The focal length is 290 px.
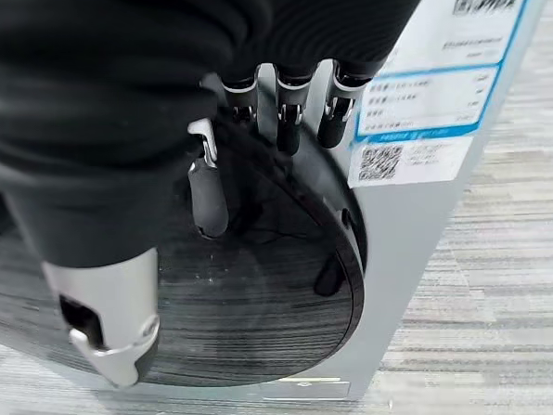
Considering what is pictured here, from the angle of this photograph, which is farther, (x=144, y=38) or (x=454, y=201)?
(x=454, y=201)

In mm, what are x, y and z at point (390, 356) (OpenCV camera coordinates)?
(225, 295, 579)

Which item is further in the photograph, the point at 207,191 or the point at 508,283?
the point at 508,283

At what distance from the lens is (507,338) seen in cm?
57.5

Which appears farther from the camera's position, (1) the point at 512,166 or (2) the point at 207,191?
(1) the point at 512,166

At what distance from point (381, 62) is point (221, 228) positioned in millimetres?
117

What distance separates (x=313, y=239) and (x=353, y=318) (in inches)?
4.20

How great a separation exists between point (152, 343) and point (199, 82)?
0.238 ft

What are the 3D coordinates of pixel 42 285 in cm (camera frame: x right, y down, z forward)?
(-19.6, 6.5, 23.3)

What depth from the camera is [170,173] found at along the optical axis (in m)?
0.063

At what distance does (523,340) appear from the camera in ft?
1.868

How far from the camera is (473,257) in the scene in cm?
71.5

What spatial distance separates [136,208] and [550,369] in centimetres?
76.0

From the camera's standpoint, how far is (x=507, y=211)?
808 millimetres

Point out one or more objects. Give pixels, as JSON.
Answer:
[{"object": "washer", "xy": [425, 229]}, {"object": "round dark door", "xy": [257, 304]}, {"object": "white label", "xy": [434, 82]}]

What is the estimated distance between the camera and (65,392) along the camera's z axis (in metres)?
0.616

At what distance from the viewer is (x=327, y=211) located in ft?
0.589

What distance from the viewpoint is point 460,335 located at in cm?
58.8
